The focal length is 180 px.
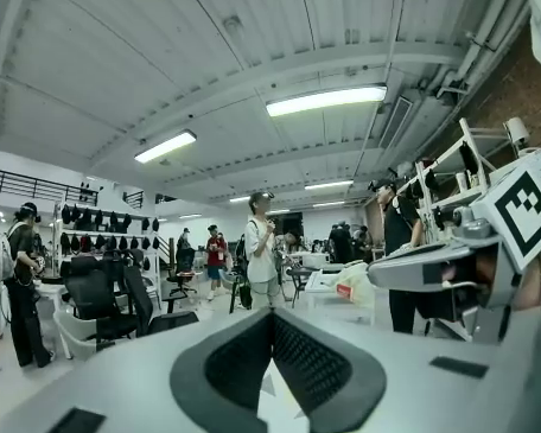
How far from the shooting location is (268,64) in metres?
1.426

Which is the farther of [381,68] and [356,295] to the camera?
[381,68]

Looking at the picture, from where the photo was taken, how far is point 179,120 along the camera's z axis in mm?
2130

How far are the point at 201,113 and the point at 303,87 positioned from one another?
4.342 ft

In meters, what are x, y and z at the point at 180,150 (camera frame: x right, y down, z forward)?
(-1.612, -1.210, 2.924)

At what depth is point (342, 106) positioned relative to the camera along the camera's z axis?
6.886 ft

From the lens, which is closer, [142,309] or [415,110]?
[142,309]

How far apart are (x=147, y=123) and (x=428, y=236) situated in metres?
3.850

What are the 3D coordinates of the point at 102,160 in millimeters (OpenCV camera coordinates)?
(-2963, -1004, 2384)

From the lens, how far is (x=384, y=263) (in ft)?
0.530

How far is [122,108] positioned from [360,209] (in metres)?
4.977

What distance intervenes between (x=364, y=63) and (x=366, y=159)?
2776 millimetres

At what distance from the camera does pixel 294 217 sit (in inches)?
175.95

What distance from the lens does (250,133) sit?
267.3cm

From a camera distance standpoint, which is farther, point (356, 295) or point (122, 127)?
point (122, 127)

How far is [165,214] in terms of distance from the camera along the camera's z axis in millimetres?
4925

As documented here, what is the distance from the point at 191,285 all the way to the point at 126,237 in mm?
2156

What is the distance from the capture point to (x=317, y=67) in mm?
1320

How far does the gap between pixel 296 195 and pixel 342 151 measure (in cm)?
172.5

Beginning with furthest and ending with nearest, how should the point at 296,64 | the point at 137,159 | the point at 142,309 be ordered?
the point at 137,159 → the point at 296,64 → the point at 142,309

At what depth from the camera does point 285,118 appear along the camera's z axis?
2.347 m

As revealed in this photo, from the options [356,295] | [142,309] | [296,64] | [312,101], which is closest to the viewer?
[356,295]

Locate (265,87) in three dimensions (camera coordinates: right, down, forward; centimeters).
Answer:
(-5.4, -146.3, 176.8)
